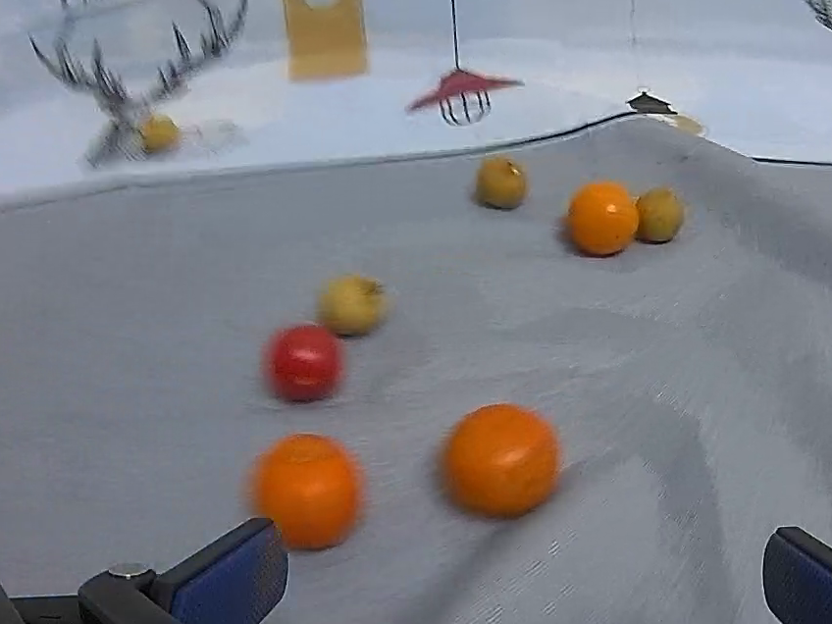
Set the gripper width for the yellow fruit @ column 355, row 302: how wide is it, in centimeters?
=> 2.9 cm
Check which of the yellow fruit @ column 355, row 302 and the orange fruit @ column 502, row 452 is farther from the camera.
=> The yellow fruit is the farther one.
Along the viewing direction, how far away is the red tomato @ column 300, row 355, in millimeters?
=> Estimated at 267 mm.
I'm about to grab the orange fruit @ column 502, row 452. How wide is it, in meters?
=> Just about 0.038 m.
